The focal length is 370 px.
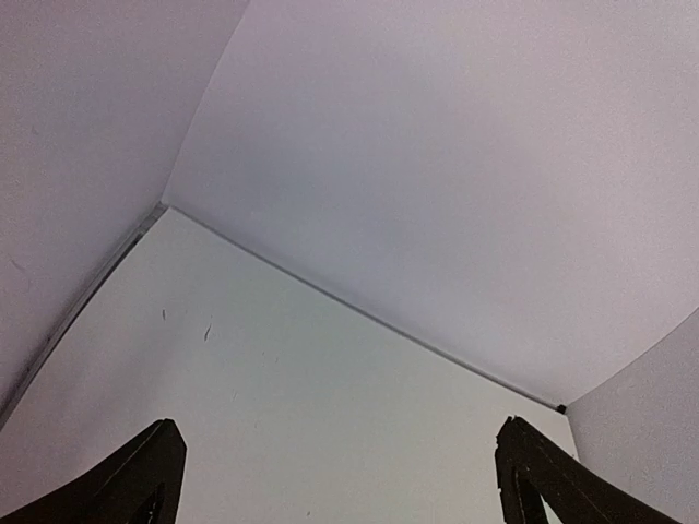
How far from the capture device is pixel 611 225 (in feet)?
1.765

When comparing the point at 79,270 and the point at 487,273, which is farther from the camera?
the point at 487,273

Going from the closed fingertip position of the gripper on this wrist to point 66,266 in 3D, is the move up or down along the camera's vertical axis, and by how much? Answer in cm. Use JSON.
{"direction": "up", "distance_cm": 4.1}

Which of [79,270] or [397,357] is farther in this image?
[397,357]

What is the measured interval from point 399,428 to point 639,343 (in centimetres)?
71.4

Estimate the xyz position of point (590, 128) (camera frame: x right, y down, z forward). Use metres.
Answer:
(0.372, -0.189, 0.444)

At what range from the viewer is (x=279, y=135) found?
1.644 ft

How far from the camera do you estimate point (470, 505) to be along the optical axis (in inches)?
18.96

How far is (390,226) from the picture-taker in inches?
22.83

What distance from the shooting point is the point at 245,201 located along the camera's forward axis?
571 mm

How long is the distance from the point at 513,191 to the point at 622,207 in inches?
8.84

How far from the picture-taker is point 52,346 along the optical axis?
324 millimetres

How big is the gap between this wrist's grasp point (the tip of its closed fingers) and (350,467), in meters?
0.414

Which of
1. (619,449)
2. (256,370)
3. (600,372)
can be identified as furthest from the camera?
(600,372)

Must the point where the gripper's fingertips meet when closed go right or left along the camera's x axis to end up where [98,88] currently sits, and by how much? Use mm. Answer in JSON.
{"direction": "left", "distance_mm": 176}

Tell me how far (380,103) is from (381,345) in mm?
406

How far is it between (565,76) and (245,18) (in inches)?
17.09

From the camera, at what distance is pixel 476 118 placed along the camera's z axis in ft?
1.513

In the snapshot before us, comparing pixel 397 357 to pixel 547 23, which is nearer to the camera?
pixel 547 23

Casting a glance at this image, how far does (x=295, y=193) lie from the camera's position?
0.557 metres

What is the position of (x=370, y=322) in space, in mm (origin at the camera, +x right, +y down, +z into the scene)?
(57, 123, 673)

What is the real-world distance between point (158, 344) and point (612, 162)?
2.316 ft

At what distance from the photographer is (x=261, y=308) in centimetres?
55.1

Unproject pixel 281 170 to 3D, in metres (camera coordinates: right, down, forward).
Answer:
(-0.086, -0.125, 0.535)

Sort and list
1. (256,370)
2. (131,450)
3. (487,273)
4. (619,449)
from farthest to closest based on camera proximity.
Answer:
1. (619,449)
2. (487,273)
3. (256,370)
4. (131,450)

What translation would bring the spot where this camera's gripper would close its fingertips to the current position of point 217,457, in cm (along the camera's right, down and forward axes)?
(-13.5, 17.2, 26.4)

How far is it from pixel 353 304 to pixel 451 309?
0.188 m
